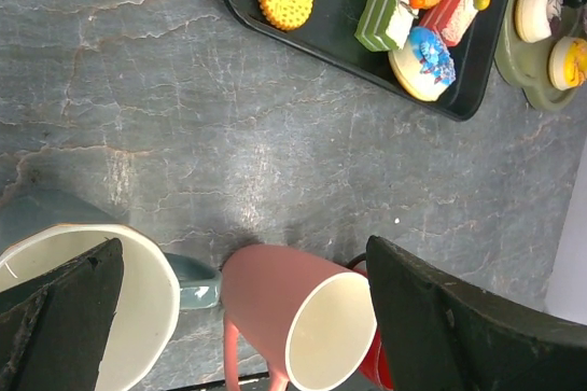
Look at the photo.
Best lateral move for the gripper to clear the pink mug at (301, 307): left.
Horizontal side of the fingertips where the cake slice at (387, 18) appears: right
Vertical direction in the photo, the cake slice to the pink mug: down.
